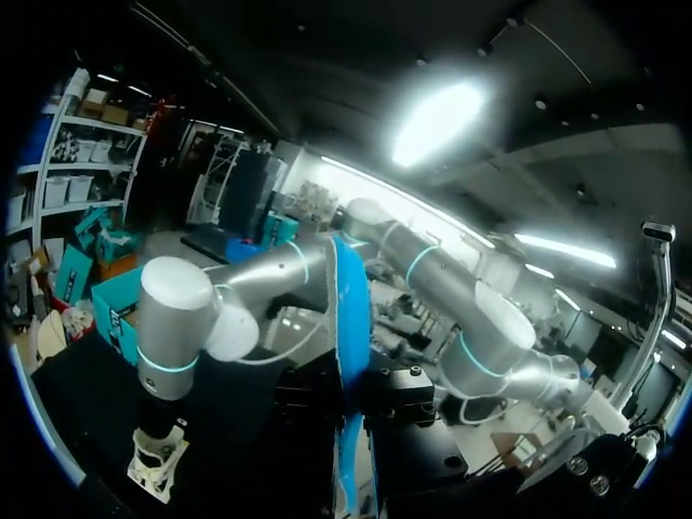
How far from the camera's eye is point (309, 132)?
16.946ft

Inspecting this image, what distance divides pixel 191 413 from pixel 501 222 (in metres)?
6.590

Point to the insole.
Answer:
(348,325)

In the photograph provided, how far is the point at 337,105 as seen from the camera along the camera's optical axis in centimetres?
343.0

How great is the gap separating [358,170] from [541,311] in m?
6.116

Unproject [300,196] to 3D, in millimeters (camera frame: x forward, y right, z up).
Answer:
(5565, -1345, 1806)

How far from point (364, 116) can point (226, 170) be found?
9.175ft

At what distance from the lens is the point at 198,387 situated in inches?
18.34

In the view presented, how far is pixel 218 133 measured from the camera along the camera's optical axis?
11.581 ft

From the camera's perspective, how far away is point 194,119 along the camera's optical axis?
10.015ft

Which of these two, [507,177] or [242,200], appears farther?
[507,177]

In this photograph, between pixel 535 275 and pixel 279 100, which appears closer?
pixel 279 100

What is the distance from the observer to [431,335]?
2.002m

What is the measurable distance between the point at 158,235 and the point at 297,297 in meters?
3.379

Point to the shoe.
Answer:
(157, 466)

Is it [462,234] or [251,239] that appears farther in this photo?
[462,234]

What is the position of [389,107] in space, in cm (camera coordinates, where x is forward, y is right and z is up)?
(286.3, 57.2, 244.7)

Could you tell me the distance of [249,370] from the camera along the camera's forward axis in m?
0.647

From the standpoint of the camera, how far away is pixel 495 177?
340.0 cm
